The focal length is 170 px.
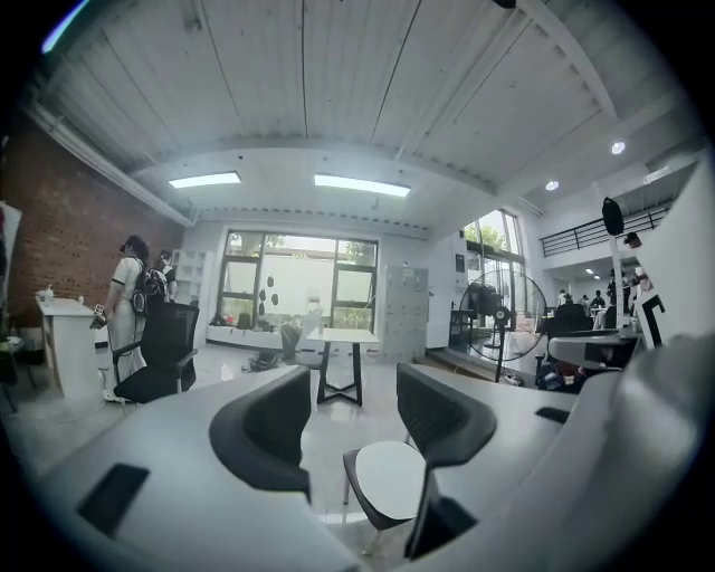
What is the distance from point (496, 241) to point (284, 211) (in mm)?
7035

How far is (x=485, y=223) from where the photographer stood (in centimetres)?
511.5

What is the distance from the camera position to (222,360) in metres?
2.40

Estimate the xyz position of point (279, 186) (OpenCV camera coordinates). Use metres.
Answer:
(-1.347, -1.707, 2.630)

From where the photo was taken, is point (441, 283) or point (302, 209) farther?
point (441, 283)

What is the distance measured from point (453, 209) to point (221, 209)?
17.084 feet

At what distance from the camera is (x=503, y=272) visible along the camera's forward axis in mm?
4801

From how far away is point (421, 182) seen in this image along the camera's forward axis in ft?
7.93

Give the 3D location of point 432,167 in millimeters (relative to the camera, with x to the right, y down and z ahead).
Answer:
(1043, -1555, 1913)

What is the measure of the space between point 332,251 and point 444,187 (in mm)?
2800

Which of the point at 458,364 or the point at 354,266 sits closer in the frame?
the point at 458,364

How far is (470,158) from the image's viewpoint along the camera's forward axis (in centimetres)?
172.3

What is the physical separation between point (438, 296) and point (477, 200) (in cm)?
234.2

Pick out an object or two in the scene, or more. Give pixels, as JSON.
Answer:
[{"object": "white cushion", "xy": [391, 477]}]

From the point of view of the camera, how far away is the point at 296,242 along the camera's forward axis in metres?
4.00

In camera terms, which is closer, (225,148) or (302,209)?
(225,148)

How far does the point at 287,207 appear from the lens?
3.37m

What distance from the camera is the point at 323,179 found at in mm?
1974
